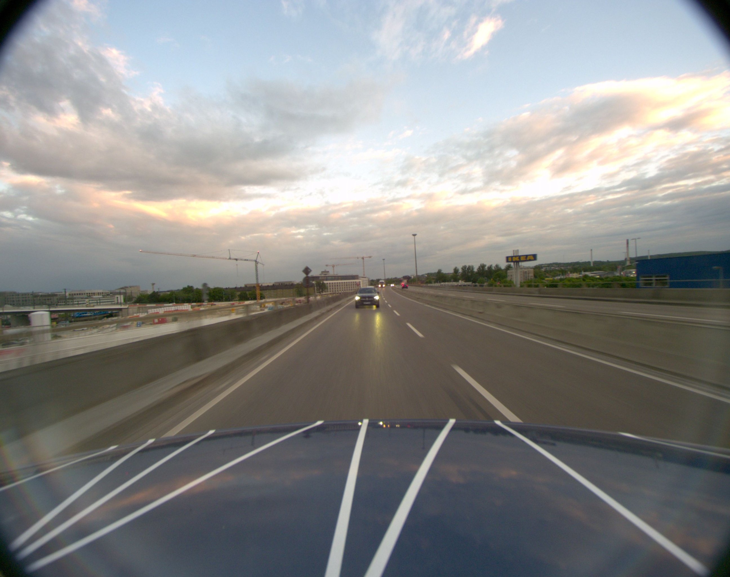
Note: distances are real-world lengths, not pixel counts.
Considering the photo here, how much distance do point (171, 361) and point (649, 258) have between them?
69.7 m

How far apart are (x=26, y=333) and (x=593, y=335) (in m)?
24.1

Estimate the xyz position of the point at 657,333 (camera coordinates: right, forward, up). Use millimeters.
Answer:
(2201, 1938, -319)

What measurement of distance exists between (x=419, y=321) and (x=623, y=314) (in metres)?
8.12

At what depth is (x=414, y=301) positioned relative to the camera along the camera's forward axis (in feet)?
84.3

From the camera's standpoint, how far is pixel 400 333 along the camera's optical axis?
9.08m

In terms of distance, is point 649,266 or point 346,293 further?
point 649,266

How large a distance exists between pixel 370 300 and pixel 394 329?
10550 millimetres

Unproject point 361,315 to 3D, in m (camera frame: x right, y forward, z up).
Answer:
(-0.32, 15.20, -1.42)

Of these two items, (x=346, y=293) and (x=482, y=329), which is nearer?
(x=482, y=329)

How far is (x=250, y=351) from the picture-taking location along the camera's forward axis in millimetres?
6352

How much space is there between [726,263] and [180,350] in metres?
65.1

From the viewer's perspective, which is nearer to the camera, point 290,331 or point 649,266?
point 290,331

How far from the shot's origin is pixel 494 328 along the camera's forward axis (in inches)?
380

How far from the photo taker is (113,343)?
10.1 meters

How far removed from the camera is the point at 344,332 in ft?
32.0

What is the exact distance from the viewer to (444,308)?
1708 centimetres

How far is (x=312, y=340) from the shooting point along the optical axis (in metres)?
8.29

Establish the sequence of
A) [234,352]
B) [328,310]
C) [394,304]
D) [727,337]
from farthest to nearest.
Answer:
[394,304]
[328,310]
[234,352]
[727,337]

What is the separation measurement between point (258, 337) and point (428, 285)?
72.8 meters

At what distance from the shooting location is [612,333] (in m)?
5.86

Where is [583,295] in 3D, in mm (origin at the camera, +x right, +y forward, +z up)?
(15296, 18036, -319)

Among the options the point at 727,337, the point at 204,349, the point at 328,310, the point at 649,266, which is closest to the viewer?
the point at 727,337
